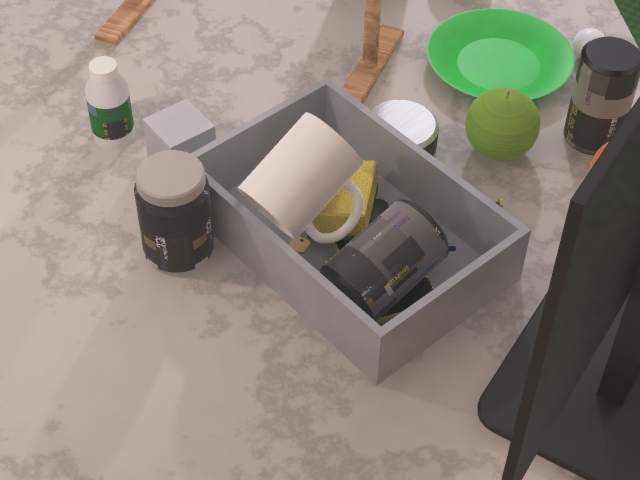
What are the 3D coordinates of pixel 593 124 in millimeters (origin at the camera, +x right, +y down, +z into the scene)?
(299, -126, 1266)

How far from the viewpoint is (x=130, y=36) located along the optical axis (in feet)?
4.716

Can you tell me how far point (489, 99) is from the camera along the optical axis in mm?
1255

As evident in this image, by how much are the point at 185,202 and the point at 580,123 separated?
45.8cm

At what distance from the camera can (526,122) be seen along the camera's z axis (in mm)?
1246

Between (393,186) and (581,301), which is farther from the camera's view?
(393,186)

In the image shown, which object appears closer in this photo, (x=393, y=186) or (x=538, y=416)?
(x=538, y=416)

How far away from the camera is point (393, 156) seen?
1.233 metres

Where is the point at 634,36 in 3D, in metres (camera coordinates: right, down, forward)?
(0.776, -0.502, 2.859)

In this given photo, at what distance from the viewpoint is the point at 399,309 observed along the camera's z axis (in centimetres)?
113.8

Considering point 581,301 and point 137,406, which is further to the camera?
point 137,406

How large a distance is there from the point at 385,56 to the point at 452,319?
410mm

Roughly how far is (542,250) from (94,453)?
1.637 ft

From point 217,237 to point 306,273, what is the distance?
0.519 ft

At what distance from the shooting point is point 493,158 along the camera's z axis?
4.178ft

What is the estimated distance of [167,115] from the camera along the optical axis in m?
1.257

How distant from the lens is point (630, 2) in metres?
2.952
